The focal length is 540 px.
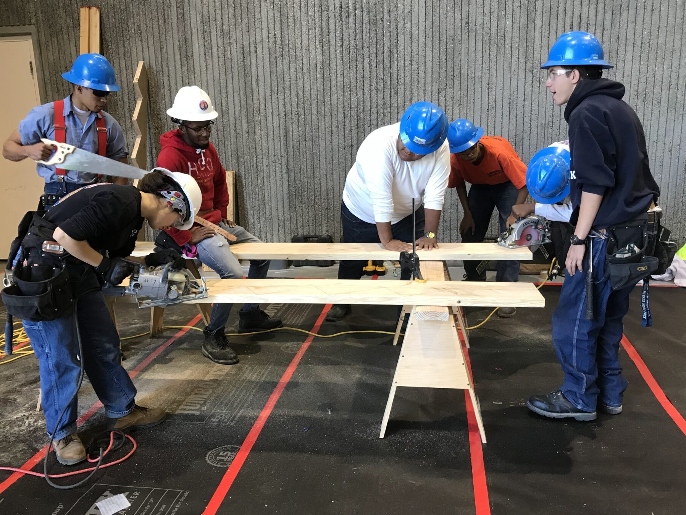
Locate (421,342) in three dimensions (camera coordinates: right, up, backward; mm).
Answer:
(406, -443, -2842)

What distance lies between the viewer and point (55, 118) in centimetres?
334

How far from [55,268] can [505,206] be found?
3.55 meters

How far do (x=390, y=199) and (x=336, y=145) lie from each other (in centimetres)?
266

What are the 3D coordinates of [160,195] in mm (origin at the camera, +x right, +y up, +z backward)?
(-909, 307, -2692)

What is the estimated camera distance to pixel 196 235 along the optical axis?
3.65 metres

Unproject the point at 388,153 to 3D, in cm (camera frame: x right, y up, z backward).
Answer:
(30, 68, -357)

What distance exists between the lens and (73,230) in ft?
7.60

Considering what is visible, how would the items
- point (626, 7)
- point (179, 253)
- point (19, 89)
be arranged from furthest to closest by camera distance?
point (19, 89) > point (626, 7) > point (179, 253)

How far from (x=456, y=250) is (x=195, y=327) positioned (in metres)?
2.27

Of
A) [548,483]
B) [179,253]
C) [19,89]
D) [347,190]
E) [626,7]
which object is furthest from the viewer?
[19,89]

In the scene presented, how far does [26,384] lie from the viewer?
3.68 m

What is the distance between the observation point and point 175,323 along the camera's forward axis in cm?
473

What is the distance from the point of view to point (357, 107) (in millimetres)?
5976

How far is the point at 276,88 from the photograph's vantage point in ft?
19.8

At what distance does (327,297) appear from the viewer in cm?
278

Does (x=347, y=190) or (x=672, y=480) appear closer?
(x=672, y=480)

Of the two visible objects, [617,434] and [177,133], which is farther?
[177,133]

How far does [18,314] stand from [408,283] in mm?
1894

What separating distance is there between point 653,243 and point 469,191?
237 cm

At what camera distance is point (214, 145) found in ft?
20.7

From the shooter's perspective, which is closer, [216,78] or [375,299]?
[375,299]

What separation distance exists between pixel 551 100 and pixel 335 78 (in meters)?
2.31
